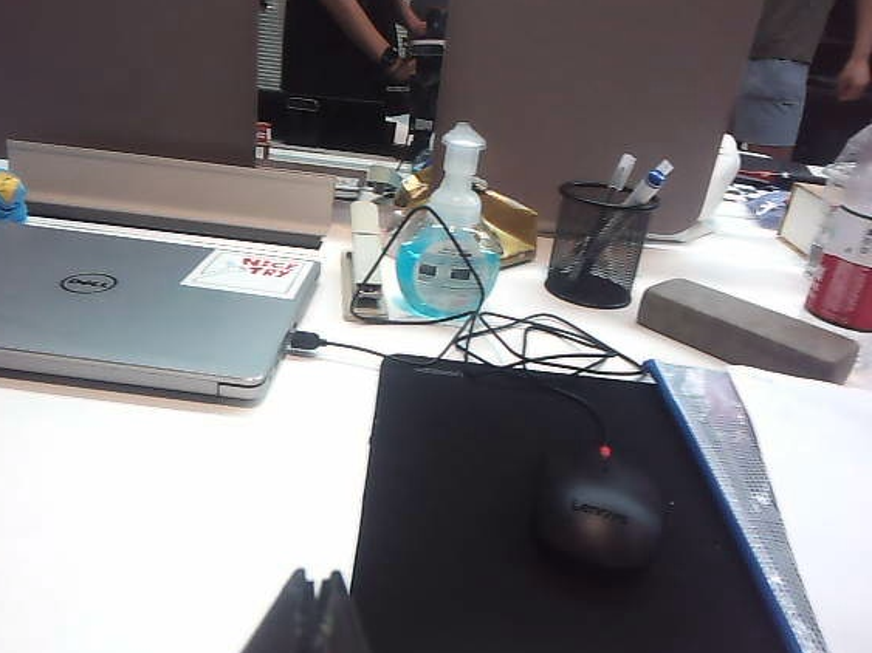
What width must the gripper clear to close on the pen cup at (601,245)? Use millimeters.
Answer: About 80 millimeters, judging by the image.
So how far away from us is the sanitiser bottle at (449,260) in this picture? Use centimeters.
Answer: Depth: 58.0 centimeters.
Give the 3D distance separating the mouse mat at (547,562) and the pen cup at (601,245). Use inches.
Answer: It's about 15.2 inches.
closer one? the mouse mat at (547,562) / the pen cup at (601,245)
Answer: The nearer one is the mouse mat.
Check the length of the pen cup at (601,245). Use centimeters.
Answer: Probably 11.6 centimeters.
